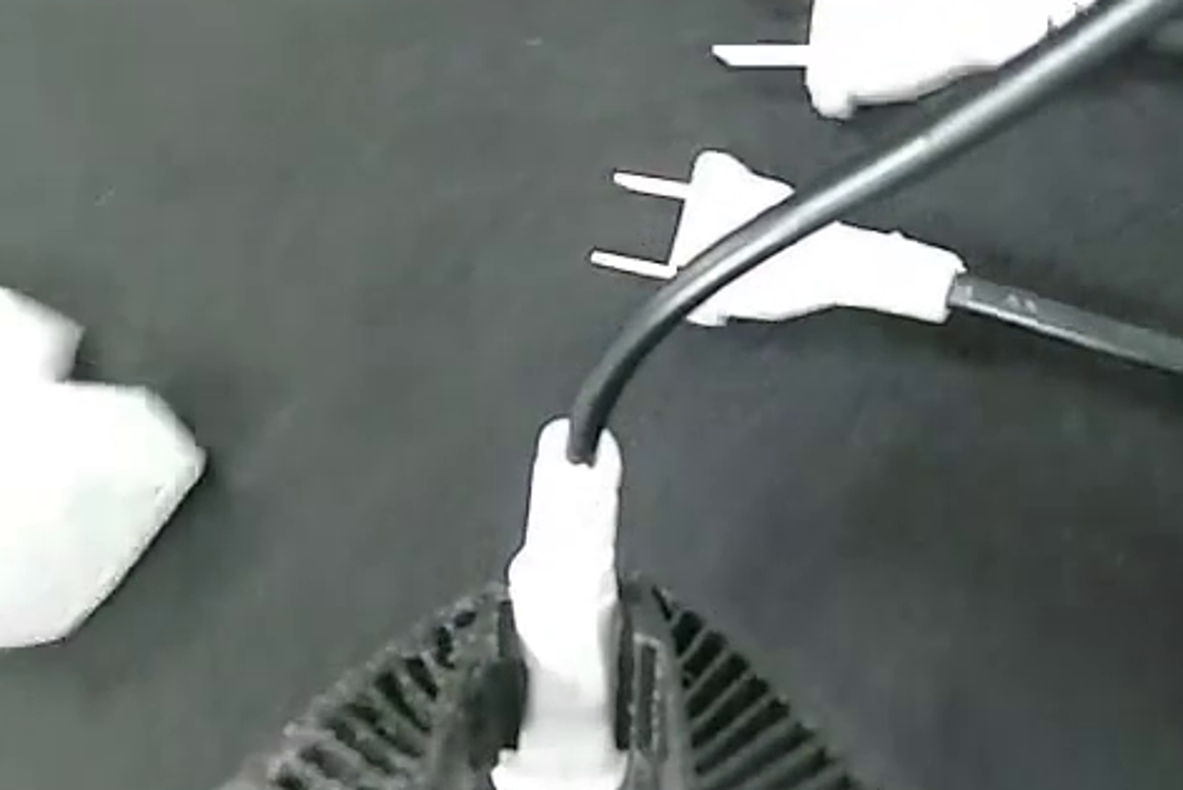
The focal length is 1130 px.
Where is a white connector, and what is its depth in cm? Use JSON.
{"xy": [567, 761], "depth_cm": 13.0}
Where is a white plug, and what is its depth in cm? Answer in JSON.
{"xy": [906, 21], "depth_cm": 16.3}
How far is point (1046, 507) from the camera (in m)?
0.161
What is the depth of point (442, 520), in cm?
19.0
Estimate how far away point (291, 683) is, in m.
0.197
